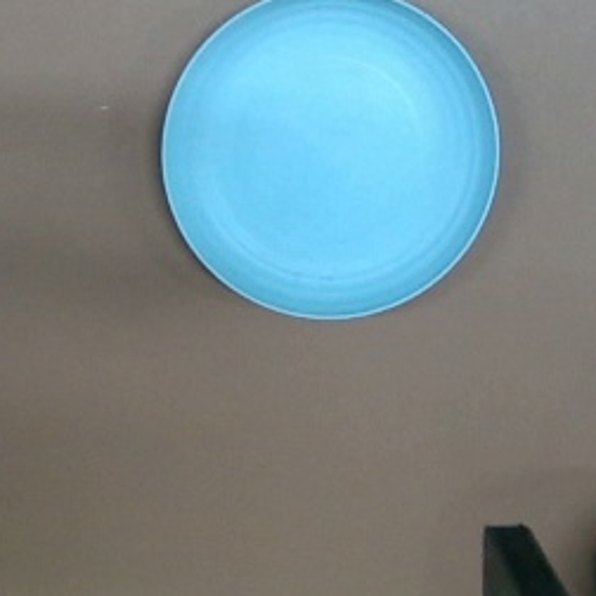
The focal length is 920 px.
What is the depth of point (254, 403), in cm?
59.7
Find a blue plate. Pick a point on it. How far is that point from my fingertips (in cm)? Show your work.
Where the fingertips would meet: pixel (217, 540), depth ≈ 16.4 cm
Blue plate: pixel (332, 121), depth ≈ 55.8 cm
Forward = object depth − fingertip depth = 55.8 − 16.4 = 39.4 cm
Right of the fingertips ≈ 4.4 cm
Down from the fingertips ≈ -11.2 cm
Straight-line distance = √(forward² + right² + down²) = √(39.4² + 4.4² + (-11.2)²) = 41.2 cm
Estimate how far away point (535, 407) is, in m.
0.596
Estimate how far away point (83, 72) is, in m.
0.557
